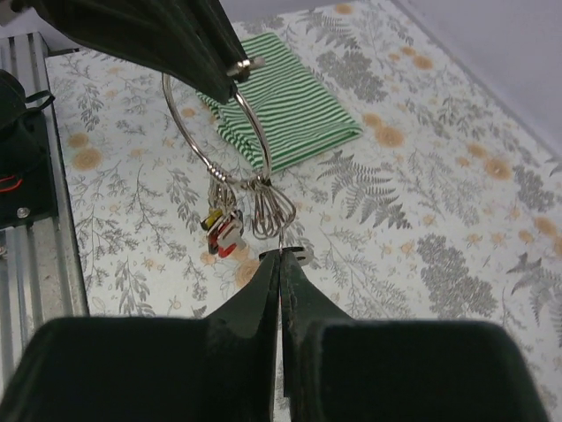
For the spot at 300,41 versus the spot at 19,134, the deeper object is the spot at 300,41.
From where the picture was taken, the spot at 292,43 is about 65.7 cm away.
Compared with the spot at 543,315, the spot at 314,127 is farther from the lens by 11.7 cm.
